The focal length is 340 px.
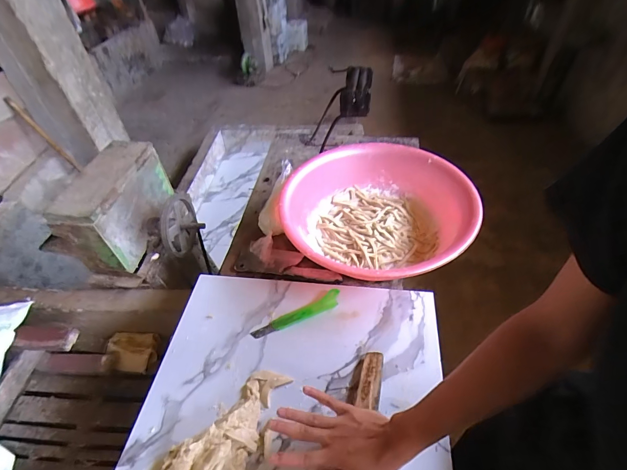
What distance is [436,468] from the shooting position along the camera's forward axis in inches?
18.95

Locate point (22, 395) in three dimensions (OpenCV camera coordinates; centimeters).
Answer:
(-85.5, 47.0, 98.6)

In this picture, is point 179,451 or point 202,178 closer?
point 179,451

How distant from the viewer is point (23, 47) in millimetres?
1338

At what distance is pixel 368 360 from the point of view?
1.892 feet

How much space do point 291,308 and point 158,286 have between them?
1.812 feet

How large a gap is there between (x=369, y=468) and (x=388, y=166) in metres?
0.653

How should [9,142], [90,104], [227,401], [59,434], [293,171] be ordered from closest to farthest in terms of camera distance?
[227,401]
[293,171]
[59,434]
[9,142]
[90,104]

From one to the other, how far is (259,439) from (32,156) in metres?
1.727

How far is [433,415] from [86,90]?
1.923m

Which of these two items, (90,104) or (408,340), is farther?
(90,104)

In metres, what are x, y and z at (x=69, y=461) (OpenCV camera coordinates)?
(-0.620, 0.577, 0.853)

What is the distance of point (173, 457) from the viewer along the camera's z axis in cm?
48.5

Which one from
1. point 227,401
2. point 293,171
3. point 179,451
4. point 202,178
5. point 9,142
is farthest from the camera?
point 202,178

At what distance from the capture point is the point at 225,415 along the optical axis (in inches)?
21.22

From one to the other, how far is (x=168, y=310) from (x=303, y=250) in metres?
0.526

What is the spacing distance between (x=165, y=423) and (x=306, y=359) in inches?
9.80

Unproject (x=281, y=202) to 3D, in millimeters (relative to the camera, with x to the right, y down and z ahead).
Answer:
(-69, -71, 731)

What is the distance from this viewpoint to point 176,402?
0.567 m

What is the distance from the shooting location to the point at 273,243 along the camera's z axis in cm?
80.1

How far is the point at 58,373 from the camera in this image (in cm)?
98.6

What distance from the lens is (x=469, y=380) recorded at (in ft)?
1.306

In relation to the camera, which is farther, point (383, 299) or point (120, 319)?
point (120, 319)
